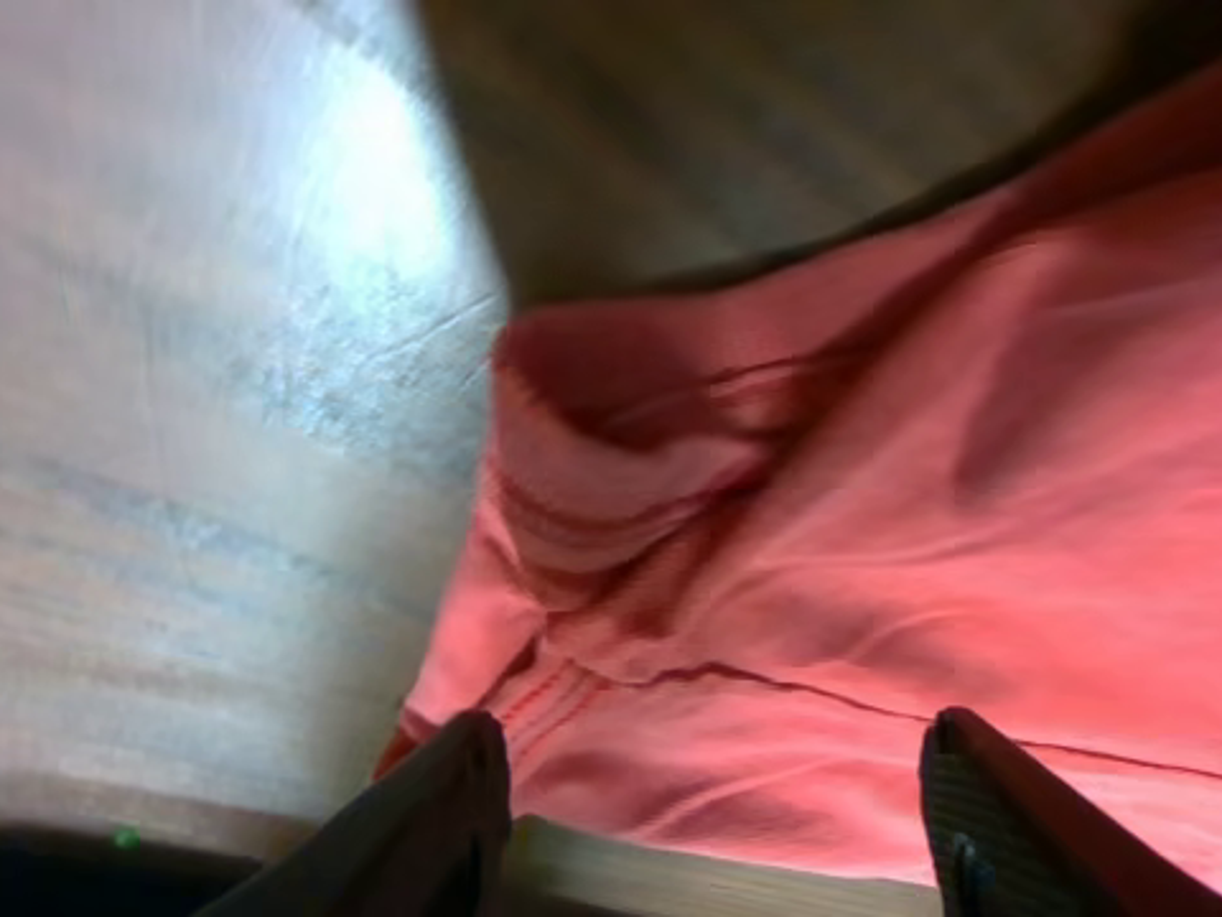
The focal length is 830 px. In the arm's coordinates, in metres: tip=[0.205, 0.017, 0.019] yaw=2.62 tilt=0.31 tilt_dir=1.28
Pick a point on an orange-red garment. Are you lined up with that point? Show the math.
Orange-red garment: pixel (1062, 469)
Going straight down, the gripper lands at: (696, 584)
Gap right in the picture ≈ 0.046 m
Gap up in the picture ≈ 0.018 m
Picture right, in the arm's axes = (cos(yaw), sin(yaw)) = (cos(2.62), sin(2.62)) = (-0.867, 0.498)
Picture up, in the arm's axes = (-sin(yaw), cos(yaw)) = (-0.498, -0.867)
Move = gap right · picture right + gap up · picture up = 0.046 · (-0.867, 0.498) + 0.018 · (-0.498, -0.867) = (-0.049, 0.007) m
New position = tip + move = (0.205, 0.017) + (-0.049, 0.007) = (0.156, 0.024) m
Length of the move = √((-0.049)² + 0.007²) = 0.049 m
Lined up (within 0.02 m)? 0.049 ≥ 0.02, so no
